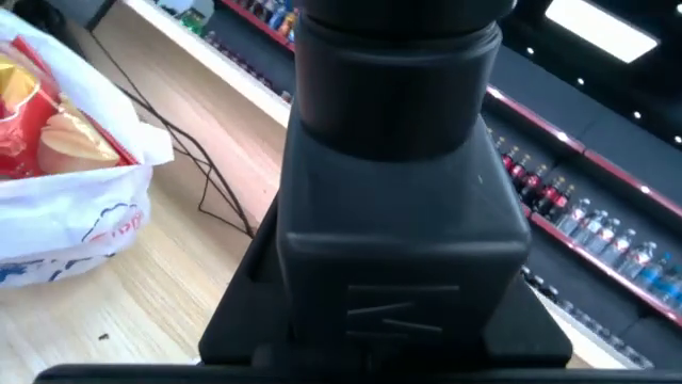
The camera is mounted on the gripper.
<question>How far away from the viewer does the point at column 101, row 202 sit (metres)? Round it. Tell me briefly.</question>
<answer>Around 0.2 m.</answer>
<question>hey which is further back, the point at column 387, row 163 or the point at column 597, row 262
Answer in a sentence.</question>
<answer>I think the point at column 597, row 262.</answer>
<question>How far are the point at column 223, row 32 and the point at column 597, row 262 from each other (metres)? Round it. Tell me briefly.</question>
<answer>Estimated: 2.1 m.</answer>
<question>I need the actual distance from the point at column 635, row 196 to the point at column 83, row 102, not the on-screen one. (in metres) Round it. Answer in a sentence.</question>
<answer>It's about 1.9 m.</answer>
